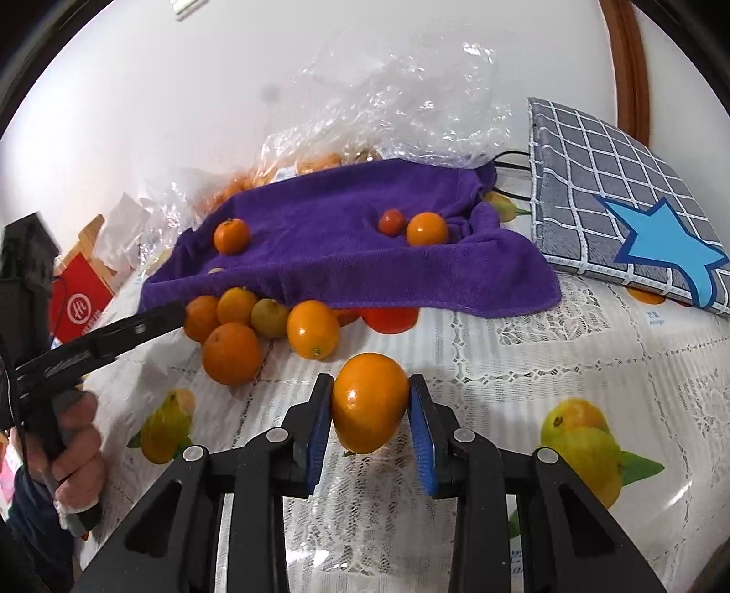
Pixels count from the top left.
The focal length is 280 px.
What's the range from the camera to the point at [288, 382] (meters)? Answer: 0.160 meters.
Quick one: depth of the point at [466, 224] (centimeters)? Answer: 21.2 centimeters.
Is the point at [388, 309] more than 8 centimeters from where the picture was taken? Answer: Yep.
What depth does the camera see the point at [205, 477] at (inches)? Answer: 2.2 inches.
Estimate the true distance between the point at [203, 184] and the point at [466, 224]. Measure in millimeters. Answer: 454 millimeters.
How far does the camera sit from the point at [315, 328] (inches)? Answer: 6.0 inches.
